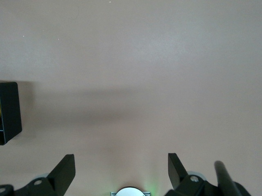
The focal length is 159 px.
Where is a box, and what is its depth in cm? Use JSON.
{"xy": [9, 110], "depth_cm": 60.2}
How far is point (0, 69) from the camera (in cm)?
65.4
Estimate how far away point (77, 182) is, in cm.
74.8
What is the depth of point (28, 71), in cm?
65.1
